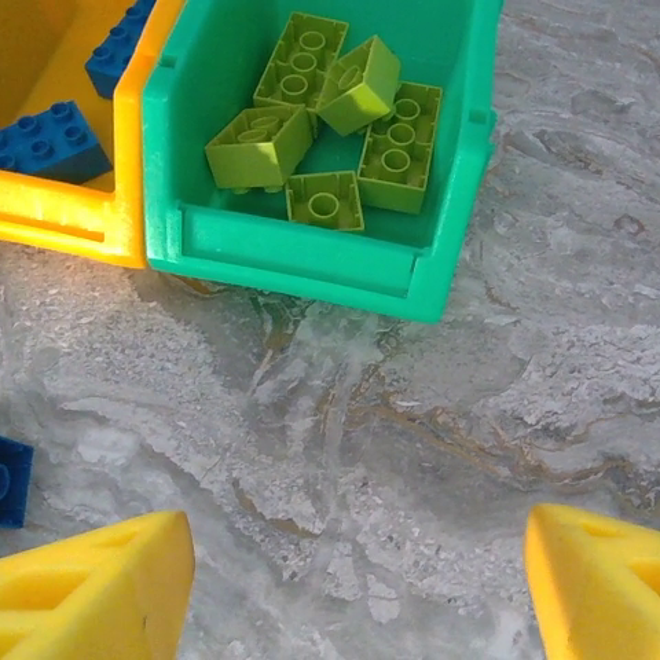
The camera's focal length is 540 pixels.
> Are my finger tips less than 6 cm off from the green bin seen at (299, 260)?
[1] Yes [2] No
2
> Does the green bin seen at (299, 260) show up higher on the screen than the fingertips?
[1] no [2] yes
2
